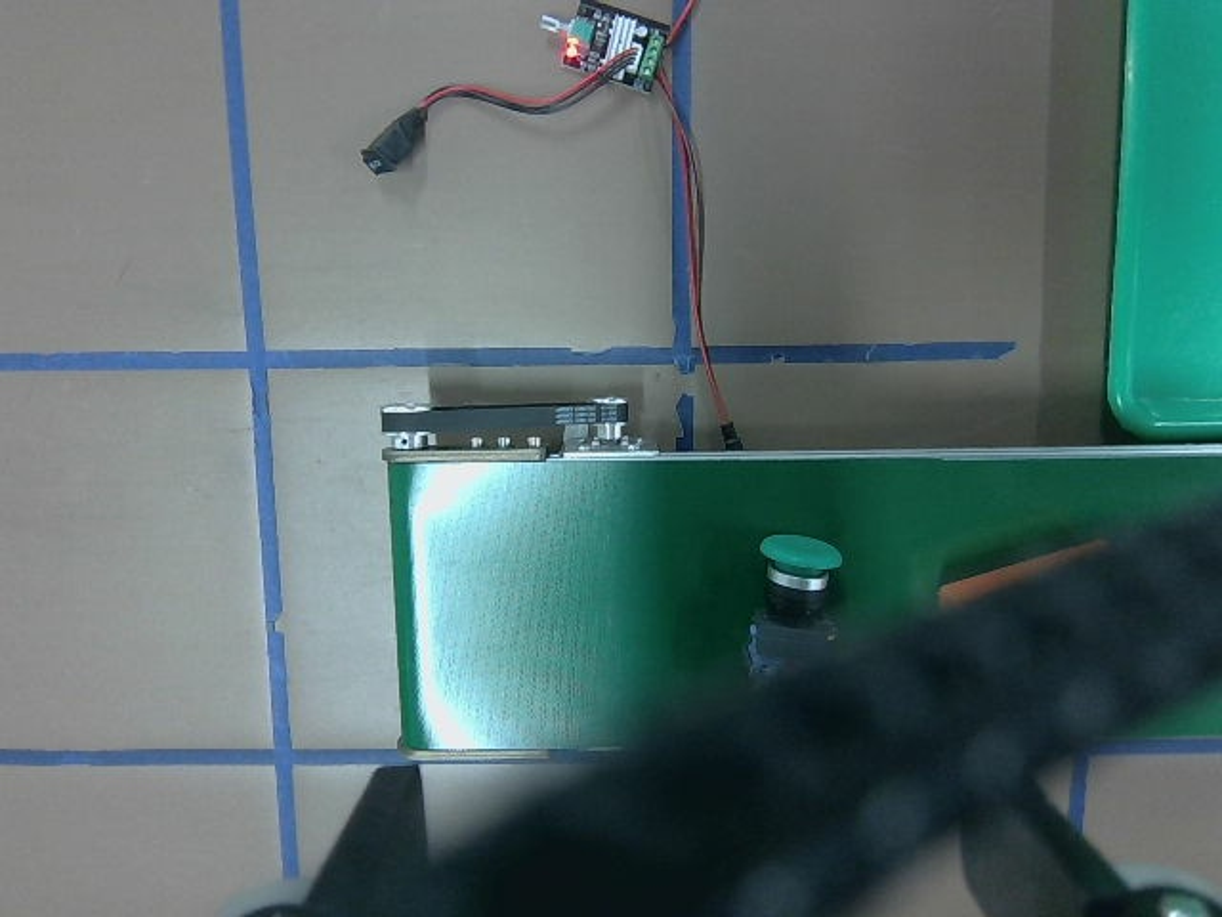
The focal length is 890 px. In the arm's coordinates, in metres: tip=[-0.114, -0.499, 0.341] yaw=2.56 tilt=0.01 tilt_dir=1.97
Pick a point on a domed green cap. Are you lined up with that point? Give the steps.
Domed green cap: pixel (799, 554)
Spot straight below the gripper: (681, 757)
Offset right in the picture ≈ 0.073 m
Offset up in the picture ≈ -0.018 m (measured parallel to the ground, though from here the point appears above the landing spot)
Picture right, in the arm's axes = (cos(yaw), sin(yaw)) = (cos(2.56), sin(2.56)) = (-0.836, 0.549)
Picture up, in the arm's axes = (-sin(yaw), cos(yaw)) = (-0.549, -0.836)
Move = offset right * picture right + offset up * picture up = 0.073 * (-0.836, 0.549) + (-0.018) * (-0.549, -0.836) = (-0.051, 0.055) m
Target = tip + move = (-0.114, -0.499) + (-0.051, 0.055) = (-0.165, -0.444) m
Length of the move = sqrt((-0.051)^2 + 0.055^2) = 0.075 m
Lined up (within 0.02 m)? 0.075 >= 0.02, so no
